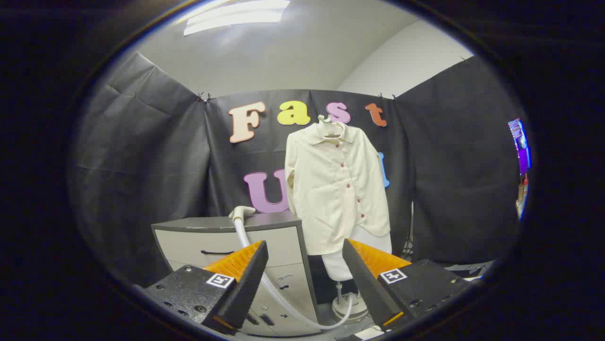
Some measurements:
As for the surface at x=226, y=141 and the shirt at x=336, y=182, the farther away is the surface at x=226, y=141.
Seen from the camera, the surface at x=406, y=197 lies at a depth of 43 in.
In camera coordinates, the surface at x=332, y=89 has a depth of 90 in.
The real-world distance between the surface at x=218, y=227 and the surface at x=211, y=128 is approximately 35 in.
Between the surface at x=366, y=148 and the surface at x=218, y=227, the greater distance from the camera belongs to the surface at x=366, y=148.
For the surface at x=211, y=128 versus the surface at x=329, y=70, closer to the camera is the surface at x=211, y=128.
